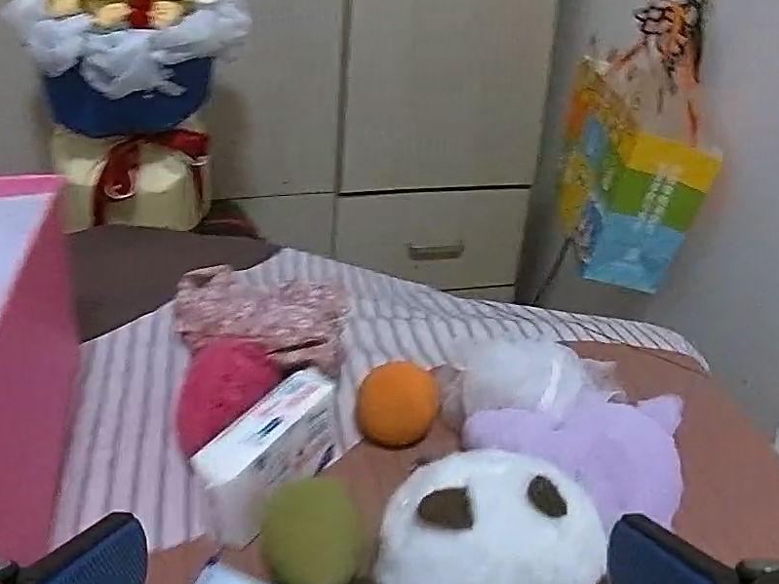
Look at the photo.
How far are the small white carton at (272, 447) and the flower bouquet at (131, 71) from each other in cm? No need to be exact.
About 52 centimetres
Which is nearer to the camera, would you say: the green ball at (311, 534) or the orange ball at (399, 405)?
The green ball
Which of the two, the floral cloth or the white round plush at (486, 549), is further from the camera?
The floral cloth
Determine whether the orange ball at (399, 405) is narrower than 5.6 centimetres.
Yes
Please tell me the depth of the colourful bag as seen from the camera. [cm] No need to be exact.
About 75 centimetres
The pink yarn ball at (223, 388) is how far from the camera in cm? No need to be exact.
About 32 centimetres
